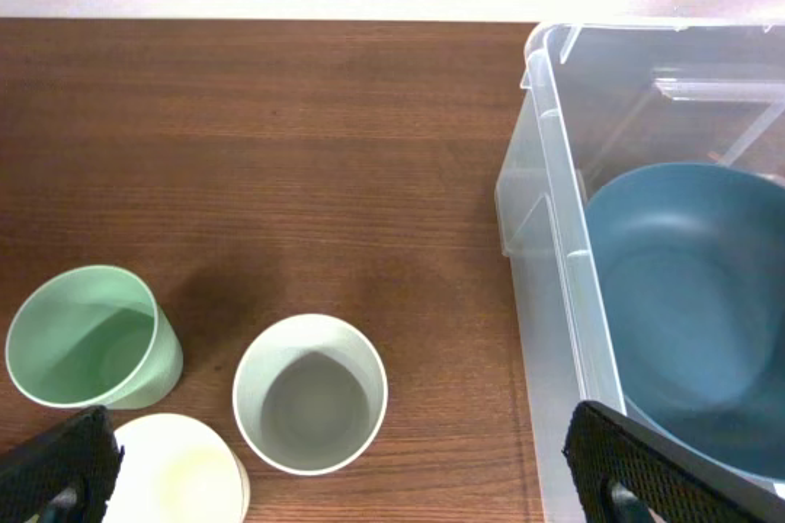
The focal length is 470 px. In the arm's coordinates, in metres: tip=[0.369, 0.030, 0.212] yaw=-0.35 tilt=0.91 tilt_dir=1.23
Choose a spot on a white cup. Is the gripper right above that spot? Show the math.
White cup: pixel (311, 382)
Going straight down, the gripper lands at: (345, 466)
Error right in the image ~ -0.023 m
Error up in the image ~ 0.054 m
Image right, in the arm's axes = (cos(yaw), sin(yaw)) = (cos(-0.35), sin(-0.35)) = (0.939, -0.343)
Image up, in the arm's axes = (-sin(yaw), cos(yaw)) = (0.343, 0.939)
Move = error right * image right + error up * image up = -0.023 * (0.939, -0.343) + 0.054 * (0.343, 0.939) = (-0.003, 0.059) m
New position = tip + move = (0.369, 0.030) + (-0.003, 0.059) = (0.366, 0.089) m
Distance to move = sqrt((-0.003)**2 + 0.059**2) = 0.059 m
Lined up (within 0.02 m)? 0.059 >= 0.02, so no
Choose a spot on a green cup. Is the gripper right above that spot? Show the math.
Green cup: pixel (92, 342)
Going straight down, the gripper lands at: (345, 466)
Error right in the image ~ -0.167 m
Error up in the image ~ 0.075 m
Image right, in the arm's axes = (cos(yaw), sin(yaw)) = (cos(-0.35), sin(-0.35)) = (0.939, -0.343)
Image up, in the arm's axes = (-sin(yaw), cos(yaw)) = (0.343, 0.939)
Move = error right * image right + error up * image up = -0.167 * (0.939, -0.343) + 0.075 * (0.343, 0.939) = (-0.131, 0.128) m
New position = tip + move = (0.369, 0.030) + (-0.131, 0.128) = (0.238, 0.158) m
Distance to move = sqrt((-0.131)**2 + 0.128**2) = 0.183 m
Lined up (within 0.02 m)? 0.183 >= 0.02, so no
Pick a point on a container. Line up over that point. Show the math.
Container: pixel (647, 95)
Going straight down, the gripper lands at: (345, 466)
Error right in the image ~ 0.192 m
Error up in the image ~ 0.218 m
Image right, in the arm's axes = (cos(yaw), sin(yaw)) = (cos(-0.35), sin(-0.35)) = (0.939, -0.343)
Image up, in the arm's axes = (-sin(yaw), cos(yaw)) = (0.343, 0.939)
Move = error right * image right + error up * image up = 0.192 * (0.939, -0.343) + 0.218 * (0.343, 0.939) = (0.255, 0.139) m
New position = tip + move = (0.369, 0.030) + (0.255, 0.139) = (0.624, 0.169) m
Distance to move = sqrt(0.255**2 + 0.139**2) = 0.290 m
Already lined up (within 0.02 m)? 0.290 >= 0.02, so no
